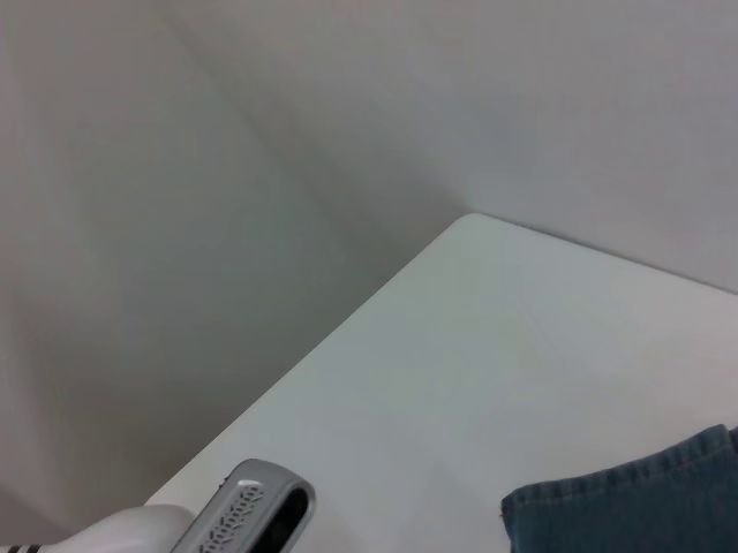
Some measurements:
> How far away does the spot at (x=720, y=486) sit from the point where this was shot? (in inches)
18.8 inches
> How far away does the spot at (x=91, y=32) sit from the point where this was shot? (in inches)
50.2 inches
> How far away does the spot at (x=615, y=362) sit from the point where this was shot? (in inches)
24.0 inches
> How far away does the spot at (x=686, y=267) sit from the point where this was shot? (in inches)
24.5 inches
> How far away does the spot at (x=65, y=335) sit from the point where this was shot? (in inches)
55.8 inches
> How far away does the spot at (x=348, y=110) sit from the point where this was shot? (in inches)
39.1 inches
